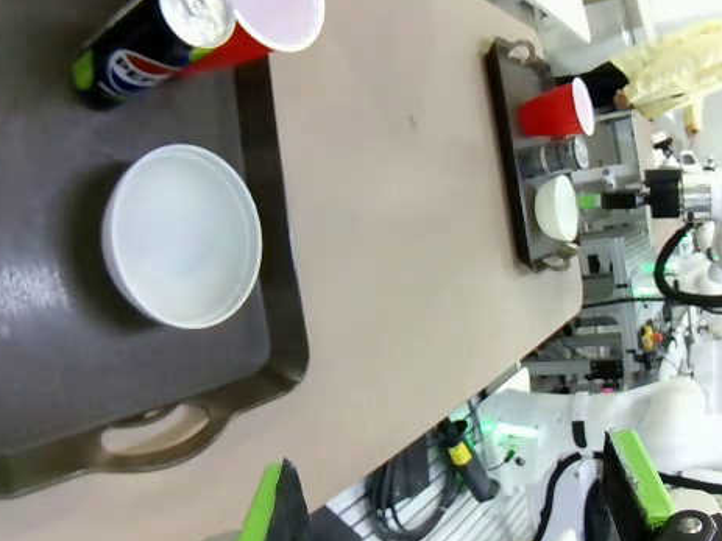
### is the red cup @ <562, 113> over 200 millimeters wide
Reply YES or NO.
NO.

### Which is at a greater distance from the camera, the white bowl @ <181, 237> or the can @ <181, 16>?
I'd go with the white bowl.

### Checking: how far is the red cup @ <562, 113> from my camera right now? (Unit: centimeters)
Maybe 94.4 centimeters.

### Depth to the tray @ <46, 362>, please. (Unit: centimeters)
Approximately 29.2 centimeters.

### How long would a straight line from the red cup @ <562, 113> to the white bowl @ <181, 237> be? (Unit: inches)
Straight line: 29.3 inches.

